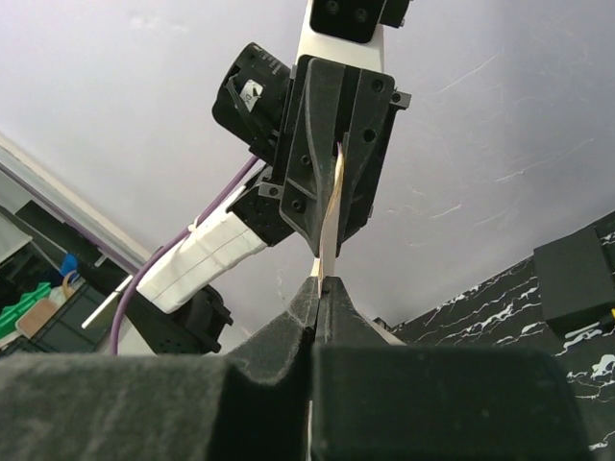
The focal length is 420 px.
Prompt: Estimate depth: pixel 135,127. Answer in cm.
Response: 76.6

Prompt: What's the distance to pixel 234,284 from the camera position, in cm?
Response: 92.3

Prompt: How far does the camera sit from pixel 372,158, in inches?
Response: 10.8

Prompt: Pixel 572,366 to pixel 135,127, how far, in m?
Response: 0.788

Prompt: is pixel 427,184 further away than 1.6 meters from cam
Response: no

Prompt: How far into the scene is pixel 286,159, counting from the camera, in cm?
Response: 28.5

